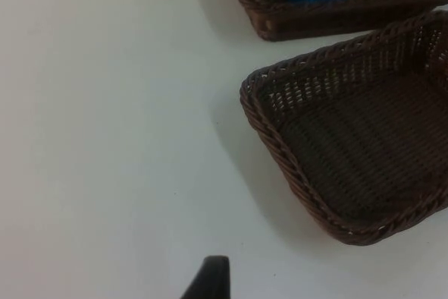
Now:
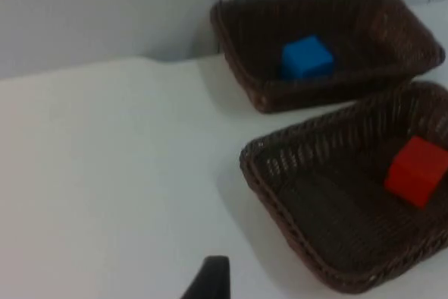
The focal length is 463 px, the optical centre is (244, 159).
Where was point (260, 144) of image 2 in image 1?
[263, 76]
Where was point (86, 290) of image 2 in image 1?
[70, 229]
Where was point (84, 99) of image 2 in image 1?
[66, 15]
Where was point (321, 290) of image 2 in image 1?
[323, 237]
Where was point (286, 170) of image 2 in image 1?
[290, 105]
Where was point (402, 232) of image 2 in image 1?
[412, 178]
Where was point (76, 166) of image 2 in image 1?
[57, 92]
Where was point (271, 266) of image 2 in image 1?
[270, 210]
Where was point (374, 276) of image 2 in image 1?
[383, 227]
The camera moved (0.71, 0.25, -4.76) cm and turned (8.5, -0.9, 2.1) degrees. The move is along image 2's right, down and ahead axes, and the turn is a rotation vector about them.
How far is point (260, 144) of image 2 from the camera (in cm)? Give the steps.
In image 1: (263, 76)
Lens distortion: small
With the camera's turn undone = (263, 76) rotated by (-8.5, 0.9, -2.1) degrees = (268, 145)
Shift in x = 268 - 260 = 8 px, too small to triangulate
Estimated depth ~ 50.3 cm
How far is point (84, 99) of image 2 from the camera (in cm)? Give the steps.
In image 1: (66, 15)
Lens distortion: small
With the camera's turn undone = (66, 15) rotated by (-8.5, 0.9, -2.1) degrees = (76, 94)
Shift in x = 76 - 84 = -8 px, too small to triangulate
Estimated depth ~ 61.4 cm
